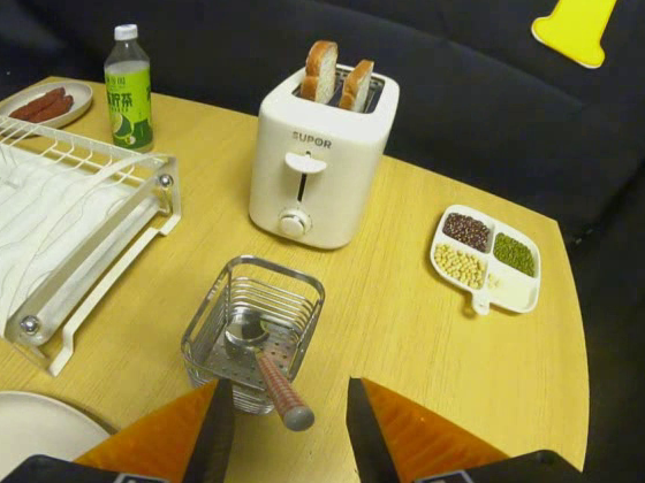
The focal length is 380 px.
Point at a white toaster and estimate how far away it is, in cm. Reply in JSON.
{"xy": [319, 140], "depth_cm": 30.3}
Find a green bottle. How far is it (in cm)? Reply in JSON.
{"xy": [126, 69], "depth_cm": 37.3}
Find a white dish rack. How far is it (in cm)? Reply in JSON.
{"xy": [23, 207], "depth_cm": 36.3}
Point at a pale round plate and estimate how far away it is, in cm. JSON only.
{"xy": [7, 426], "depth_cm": 19.4}
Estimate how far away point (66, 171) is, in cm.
41.0
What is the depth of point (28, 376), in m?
0.243
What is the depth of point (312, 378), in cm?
29.0
